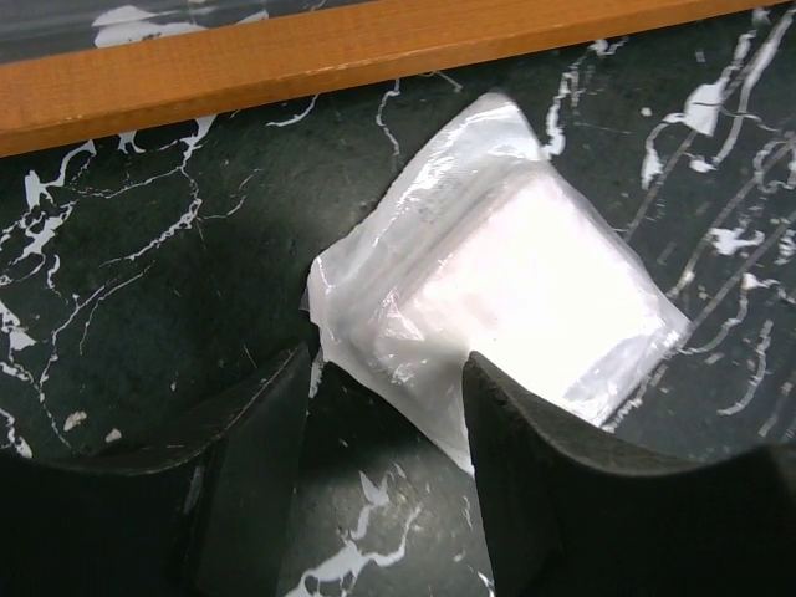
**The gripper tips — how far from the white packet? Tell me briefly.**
1.8 inches in a straight line.

